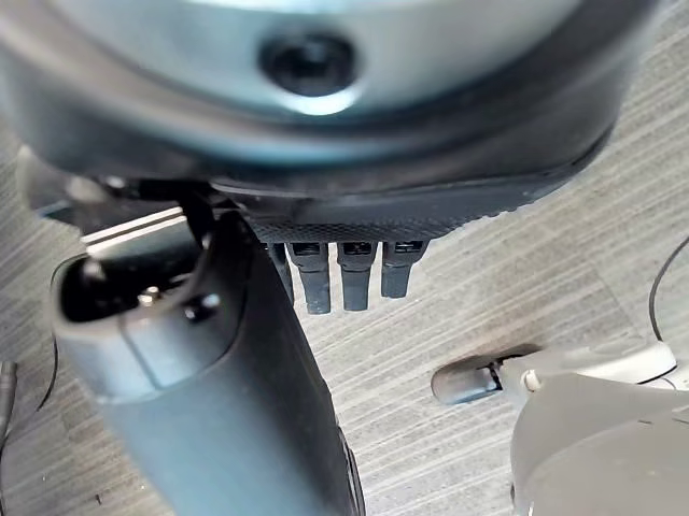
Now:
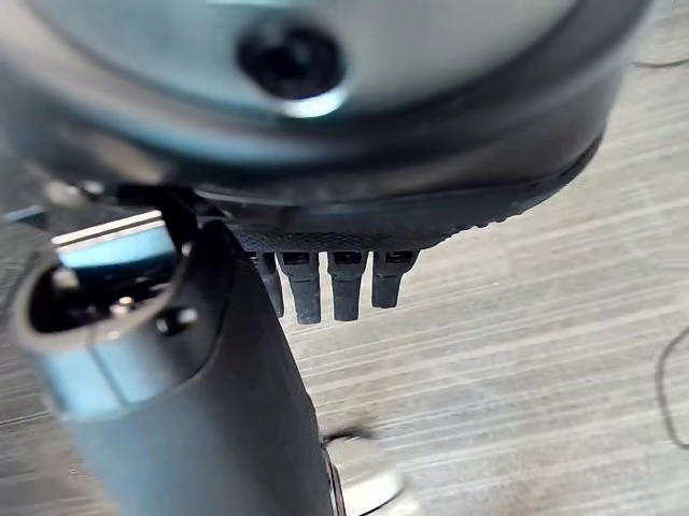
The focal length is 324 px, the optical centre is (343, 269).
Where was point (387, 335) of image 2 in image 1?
[337, 377]
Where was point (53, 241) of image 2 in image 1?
moved
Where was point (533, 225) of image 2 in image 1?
[441, 246]
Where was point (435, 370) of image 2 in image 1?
[383, 401]
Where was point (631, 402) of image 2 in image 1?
hidden
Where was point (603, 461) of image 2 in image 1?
hidden
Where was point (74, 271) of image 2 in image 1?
moved
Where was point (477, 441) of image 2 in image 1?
[430, 458]
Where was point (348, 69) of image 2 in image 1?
moved
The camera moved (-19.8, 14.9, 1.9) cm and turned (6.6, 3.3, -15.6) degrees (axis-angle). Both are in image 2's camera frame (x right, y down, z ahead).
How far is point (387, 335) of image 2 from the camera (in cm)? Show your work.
Same point in image 1: (337, 377)
Lens distortion: small
Corrected for the turn = (337, 377) rotated by (-6.6, -3.3, 15.6) degrees = (282, 412)
Shift in x = 282 - 387 = -105 px
Pixels from centre = 282 - 343 = -61 px
Depth = (focal length * move right - pixels from centre * move ahead) / shift = (324 * (-19.8) - (-61) * 1.9) / (-105) = (-6415.2 - (-115.9)) / (-105) = -6299.3 / (-105) = 60.0 cm
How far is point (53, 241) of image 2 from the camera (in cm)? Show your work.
Same point in image 1: it moved, so can't triangulate
Depth by eye ~ 4.5 cm
